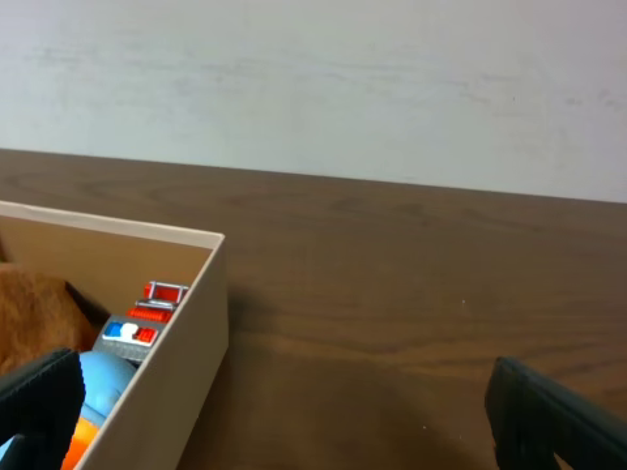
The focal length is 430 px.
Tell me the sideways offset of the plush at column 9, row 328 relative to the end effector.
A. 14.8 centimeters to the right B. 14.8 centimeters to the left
B. 14.8 centimeters to the left
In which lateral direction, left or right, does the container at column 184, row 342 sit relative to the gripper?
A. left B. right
A. left
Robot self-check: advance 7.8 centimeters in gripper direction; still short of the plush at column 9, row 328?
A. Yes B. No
A. Yes
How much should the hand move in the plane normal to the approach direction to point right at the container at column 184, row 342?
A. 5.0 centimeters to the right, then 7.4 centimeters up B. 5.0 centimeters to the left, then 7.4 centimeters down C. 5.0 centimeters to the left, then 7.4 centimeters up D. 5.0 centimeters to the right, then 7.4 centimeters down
B. 5.0 centimeters to the left, then 7.4 centimeters down
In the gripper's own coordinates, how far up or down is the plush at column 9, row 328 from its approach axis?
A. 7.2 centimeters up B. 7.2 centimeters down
B. 7.2 centimeters down
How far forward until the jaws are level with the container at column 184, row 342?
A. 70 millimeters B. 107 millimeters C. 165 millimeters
B. 107 millimeters
